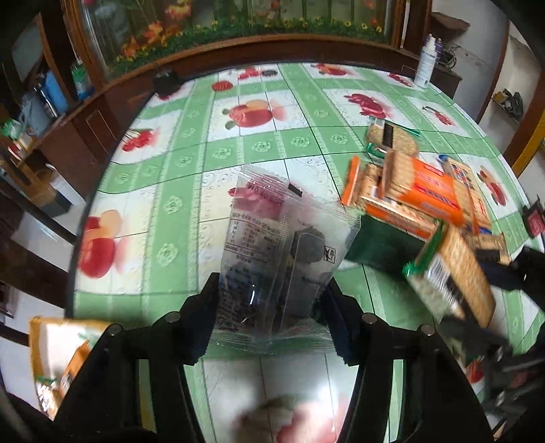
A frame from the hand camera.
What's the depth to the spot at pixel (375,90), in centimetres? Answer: ~32.7 centimetres
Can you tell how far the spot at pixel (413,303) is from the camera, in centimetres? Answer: ~14.1 centimetres
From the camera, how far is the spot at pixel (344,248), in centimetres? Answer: ~10.4 centimetres
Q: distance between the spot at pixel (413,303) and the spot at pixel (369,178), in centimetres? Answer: ~12.4 centimetres
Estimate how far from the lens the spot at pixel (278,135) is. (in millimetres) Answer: ~251 millimetres
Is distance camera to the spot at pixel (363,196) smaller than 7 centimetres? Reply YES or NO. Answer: NO
